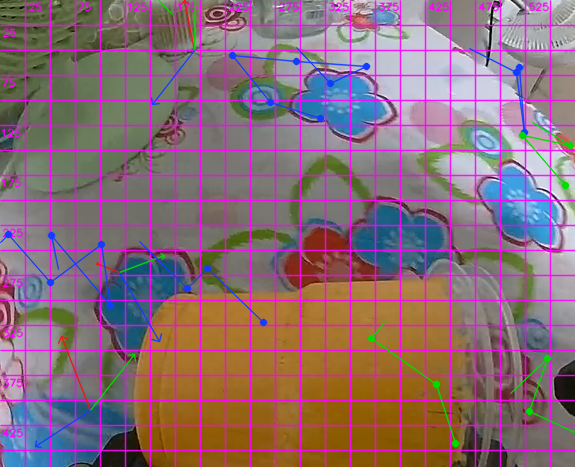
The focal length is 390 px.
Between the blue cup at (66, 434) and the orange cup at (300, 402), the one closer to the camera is the orange cup.
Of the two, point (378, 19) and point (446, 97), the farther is point (378, 19).
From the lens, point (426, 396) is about 63 mm away.
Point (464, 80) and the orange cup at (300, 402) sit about 372 mm from each other.
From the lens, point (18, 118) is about 312 mm away.
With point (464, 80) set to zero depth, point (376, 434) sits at -277 mm.
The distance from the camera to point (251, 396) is 71 mm.
